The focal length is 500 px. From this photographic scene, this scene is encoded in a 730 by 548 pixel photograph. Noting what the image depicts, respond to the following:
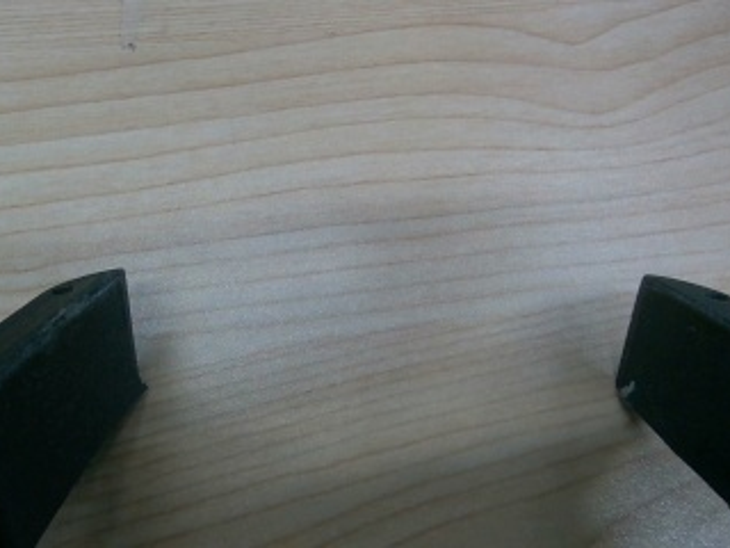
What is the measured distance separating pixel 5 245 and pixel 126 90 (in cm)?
4.8

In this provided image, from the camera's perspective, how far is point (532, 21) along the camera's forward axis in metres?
0.14

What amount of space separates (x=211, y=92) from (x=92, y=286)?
0.07m

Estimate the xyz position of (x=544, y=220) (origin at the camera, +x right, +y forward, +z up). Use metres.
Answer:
(0.040, 0.113, 0.012)

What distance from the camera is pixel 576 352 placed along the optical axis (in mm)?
101

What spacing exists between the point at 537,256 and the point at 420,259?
0.03 metres

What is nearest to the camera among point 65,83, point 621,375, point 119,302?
point 119,302

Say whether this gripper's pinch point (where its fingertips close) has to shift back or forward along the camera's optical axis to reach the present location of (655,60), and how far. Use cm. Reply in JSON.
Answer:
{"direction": "forward", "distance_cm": 2.3}

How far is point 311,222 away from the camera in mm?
109

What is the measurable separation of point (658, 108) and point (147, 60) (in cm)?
13.2

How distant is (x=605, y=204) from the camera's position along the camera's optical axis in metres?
0.12

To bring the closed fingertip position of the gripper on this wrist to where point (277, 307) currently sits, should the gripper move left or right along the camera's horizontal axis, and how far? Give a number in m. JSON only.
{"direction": "left", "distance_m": 0.020}

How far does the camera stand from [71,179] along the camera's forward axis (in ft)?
0.36

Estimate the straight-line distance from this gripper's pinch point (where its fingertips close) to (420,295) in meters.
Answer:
0.01

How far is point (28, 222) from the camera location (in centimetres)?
10.5

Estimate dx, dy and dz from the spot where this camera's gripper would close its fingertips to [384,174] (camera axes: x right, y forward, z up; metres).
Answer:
(0.003, 0.002, 0.031)

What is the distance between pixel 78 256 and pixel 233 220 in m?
0.03

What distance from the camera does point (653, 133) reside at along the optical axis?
12.6 centimetres

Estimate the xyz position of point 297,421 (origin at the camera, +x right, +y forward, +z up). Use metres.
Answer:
(-0.013, 0.091, -0.027)

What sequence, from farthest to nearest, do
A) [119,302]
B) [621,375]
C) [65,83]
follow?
[65,83], [621,375], [119,302]

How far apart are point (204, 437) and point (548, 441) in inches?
2.50

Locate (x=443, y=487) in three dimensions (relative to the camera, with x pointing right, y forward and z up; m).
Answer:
(0.014, 0.089, -0.038)

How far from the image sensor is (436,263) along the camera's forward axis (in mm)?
107

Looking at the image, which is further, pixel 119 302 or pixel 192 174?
pixel 192 174

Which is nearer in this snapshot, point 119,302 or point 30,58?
point 119,302

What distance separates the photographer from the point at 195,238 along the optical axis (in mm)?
106
